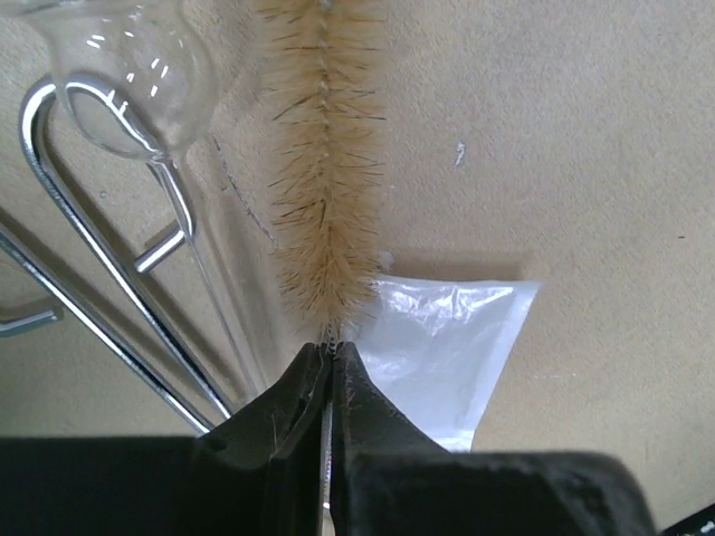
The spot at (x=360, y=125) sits 12.2 cm from the camera.
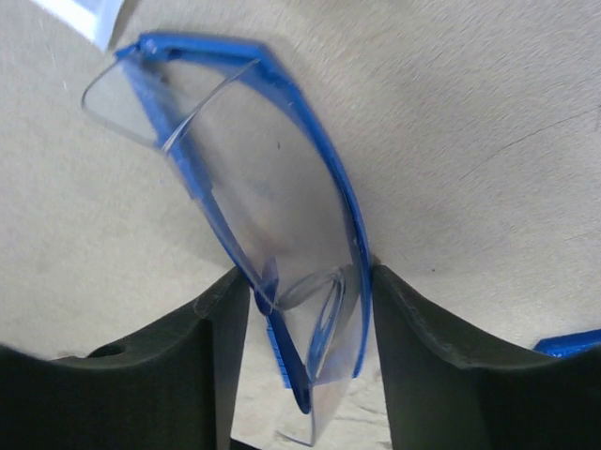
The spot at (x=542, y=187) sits 12.6 cm from the camera.
